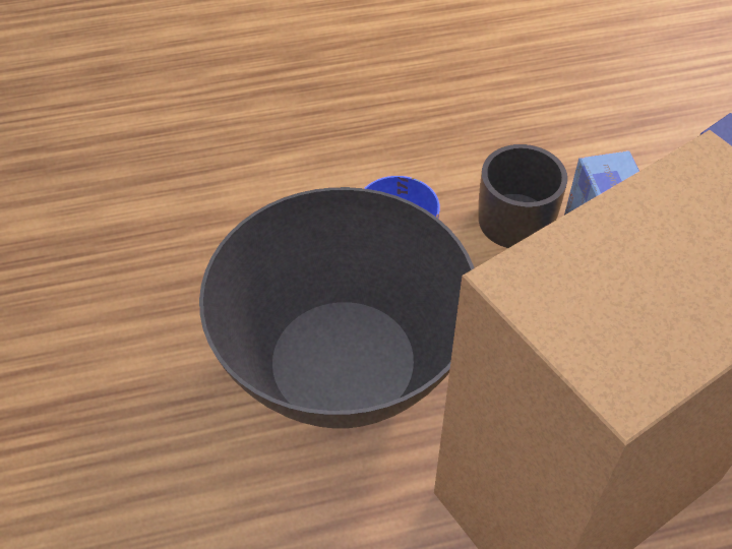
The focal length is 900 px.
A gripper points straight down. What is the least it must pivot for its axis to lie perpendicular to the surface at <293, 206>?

79 degrees

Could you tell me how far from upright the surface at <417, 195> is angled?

3 degrees

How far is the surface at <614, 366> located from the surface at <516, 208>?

0.234 metres

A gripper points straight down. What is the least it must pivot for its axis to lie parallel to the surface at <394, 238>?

21 degrees

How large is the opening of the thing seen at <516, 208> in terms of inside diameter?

0.042 metres

